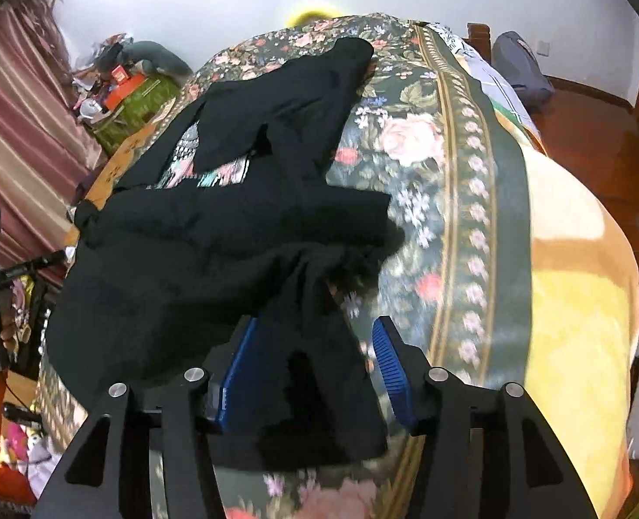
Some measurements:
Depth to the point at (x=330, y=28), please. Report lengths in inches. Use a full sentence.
The camera is separated from the point at (x=330, y=28) by 19.1in.
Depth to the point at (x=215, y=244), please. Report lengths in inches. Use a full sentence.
The camera is separated from the point at (x=215, y=244) by 7.0in.
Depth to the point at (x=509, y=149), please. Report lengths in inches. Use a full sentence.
The camera is separated from the point at (x=509, y=149) by 5.9in.
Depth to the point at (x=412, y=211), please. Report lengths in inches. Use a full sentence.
The camera is separated from the point at (x=412, y=211) by 7.0in.
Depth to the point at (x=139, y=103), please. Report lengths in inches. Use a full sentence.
The camera is separated from the point at (x=139, y=103) by 43.5in.
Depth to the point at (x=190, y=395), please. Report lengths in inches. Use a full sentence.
The camera is separated from the point at (x=190, y=395) by 2.5in.
